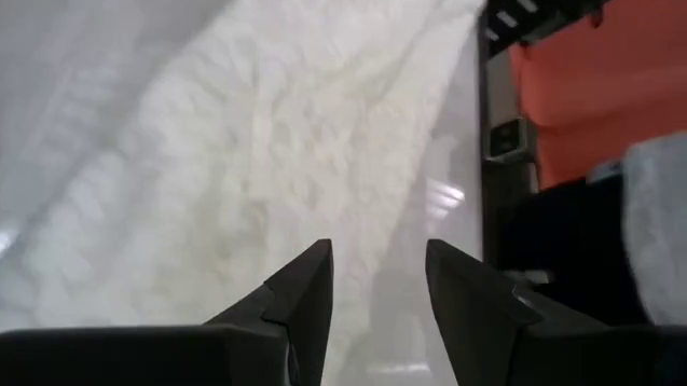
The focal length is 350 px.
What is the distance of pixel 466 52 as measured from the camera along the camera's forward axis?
44.8cm

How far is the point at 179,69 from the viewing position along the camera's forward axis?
0.768ft

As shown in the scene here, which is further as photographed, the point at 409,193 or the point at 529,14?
the point at 529,14

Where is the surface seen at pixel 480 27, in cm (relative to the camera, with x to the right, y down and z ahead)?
(19.3, -23.3, 48.8)

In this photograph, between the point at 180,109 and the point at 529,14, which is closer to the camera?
the point at 180,109

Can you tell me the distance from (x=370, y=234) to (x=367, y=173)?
54mm

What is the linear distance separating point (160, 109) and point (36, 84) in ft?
0.195

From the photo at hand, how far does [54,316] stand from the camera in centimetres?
16.4

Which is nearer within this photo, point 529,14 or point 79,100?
point 79,100

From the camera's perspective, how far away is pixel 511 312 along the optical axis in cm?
6.2

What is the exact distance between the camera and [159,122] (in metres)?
0.217

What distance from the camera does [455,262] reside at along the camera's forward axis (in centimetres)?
8.6

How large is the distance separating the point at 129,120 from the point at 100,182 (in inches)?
1.65

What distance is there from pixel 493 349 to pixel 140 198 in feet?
0.646

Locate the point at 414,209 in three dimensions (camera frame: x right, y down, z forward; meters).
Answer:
(0.066, 0.016, 0.324)

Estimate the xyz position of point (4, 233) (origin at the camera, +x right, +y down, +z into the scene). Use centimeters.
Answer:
(-16.0, 1.9, 16.5)

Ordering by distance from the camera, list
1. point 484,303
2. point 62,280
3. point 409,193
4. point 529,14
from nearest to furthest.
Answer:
point 484,303, point 62,280, point 409,193, point 529,14

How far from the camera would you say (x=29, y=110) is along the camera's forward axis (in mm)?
183

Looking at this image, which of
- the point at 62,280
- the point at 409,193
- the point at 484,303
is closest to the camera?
the point at 484,303

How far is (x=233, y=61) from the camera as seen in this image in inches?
10.14

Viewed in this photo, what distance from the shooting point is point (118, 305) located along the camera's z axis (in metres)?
0.179

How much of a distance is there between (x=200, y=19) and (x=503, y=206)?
1.105 feet
